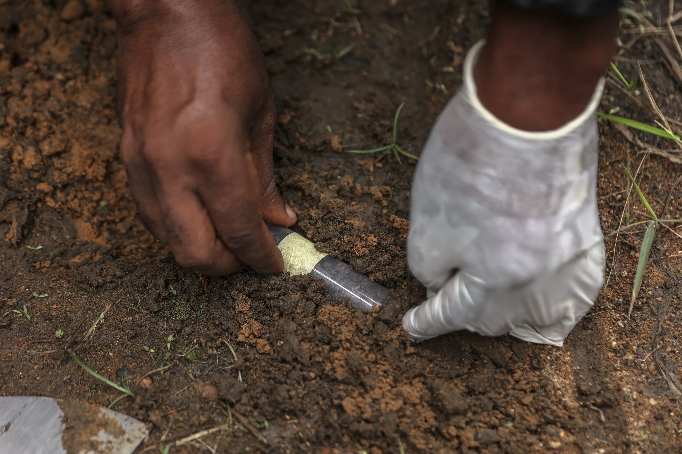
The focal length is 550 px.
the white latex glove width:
9.2cm.
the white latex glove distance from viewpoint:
26.1cm.
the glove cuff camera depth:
25.3cm.
